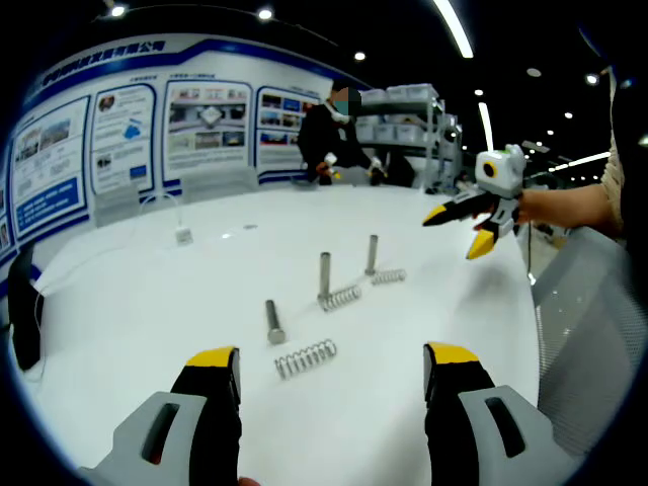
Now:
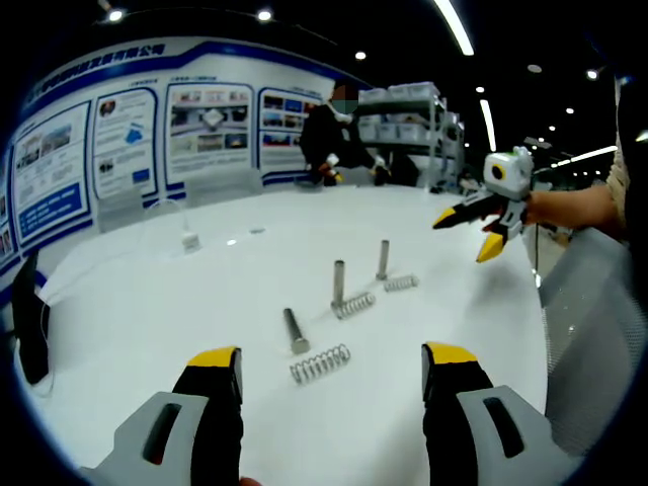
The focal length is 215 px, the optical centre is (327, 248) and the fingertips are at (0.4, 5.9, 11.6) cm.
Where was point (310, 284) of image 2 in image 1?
[297, 277]
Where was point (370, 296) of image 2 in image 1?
[356, 289]
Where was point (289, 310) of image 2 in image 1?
[271, 302]
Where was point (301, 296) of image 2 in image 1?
[286, 288]
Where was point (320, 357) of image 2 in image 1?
[305, 352]
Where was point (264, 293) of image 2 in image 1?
[251, 286]
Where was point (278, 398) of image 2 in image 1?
[265, 393]
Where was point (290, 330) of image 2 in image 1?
[270, 321]
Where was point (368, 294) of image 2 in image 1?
[354, 287]
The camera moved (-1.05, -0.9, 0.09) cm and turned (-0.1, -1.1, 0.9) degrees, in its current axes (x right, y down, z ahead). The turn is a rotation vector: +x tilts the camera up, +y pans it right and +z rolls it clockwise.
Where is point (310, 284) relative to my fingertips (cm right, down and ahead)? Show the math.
Match in image 1: (297, 277)
Lens distortion: small
With the camera's turn undone = (297, 277) rotated by (0.1, 1.1, -0.9) degrees = (302, 277)
Disparity in x = 302 − 310 = -8 px, too small to triangulate
Depth ≈ 29.5 cm
Right of the camera = (x − centre x) × depth / focal length = (310 − 327) × 29.5 / 215 = -2.3 cm
Down from the camera = (y − centre y) × depth / focal length = (284 − 248) × 29.5 / 215 = 4.9 cm
From the fingertips = (right, down, depth) − fingertips = (-2.3, 4.9, 29.5) − (0.4, 5.9, 11.6) = (-2.7, -1.0, 17.9) cm
Between the fingers? no
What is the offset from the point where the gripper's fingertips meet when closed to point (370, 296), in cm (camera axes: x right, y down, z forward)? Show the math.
Match in image 1: (356, 289)
Lens distortion: small
With the camera's turn undone = (356, 289) rotated by (0.1, 1.1, -0.9) degrees = (361, 288)
Disparity in x = 361 − 370 = -9 px, too small to triangulate
Depth ≈ 25.6 cm
Right of the camera ≈ 5.2 cm
Down from the camera ≈ 5.9 cm
From the fingertips = (right, down, depth) − fingertips = (5.2, 5.9, 25.6) − (0.4, 5.9, 11.6) = (4.8, 0.0, 14.0) cm
Between the fingers? no
